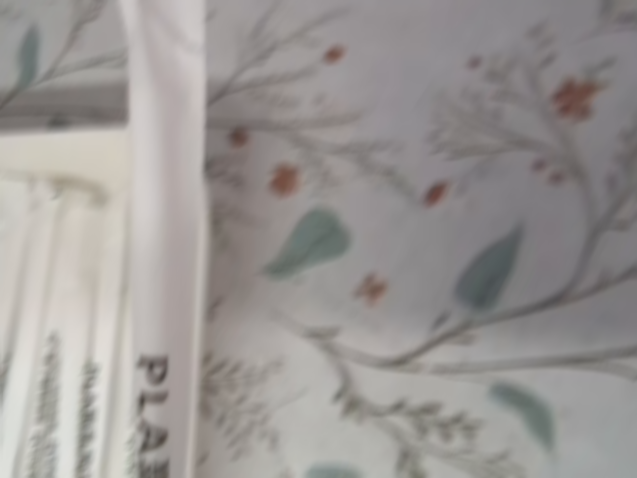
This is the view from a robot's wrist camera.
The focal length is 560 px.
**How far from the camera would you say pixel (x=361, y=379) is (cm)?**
21.4

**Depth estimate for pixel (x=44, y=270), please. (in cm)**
20.8

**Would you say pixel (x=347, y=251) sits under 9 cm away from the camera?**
No

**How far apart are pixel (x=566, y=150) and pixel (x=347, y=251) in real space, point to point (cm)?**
7.6

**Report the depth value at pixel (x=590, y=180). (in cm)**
22.6

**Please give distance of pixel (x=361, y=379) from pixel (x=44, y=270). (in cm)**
12.9

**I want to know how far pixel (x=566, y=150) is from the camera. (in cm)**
22.7

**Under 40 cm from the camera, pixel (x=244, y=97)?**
Yes

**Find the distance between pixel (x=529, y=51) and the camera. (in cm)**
23.3

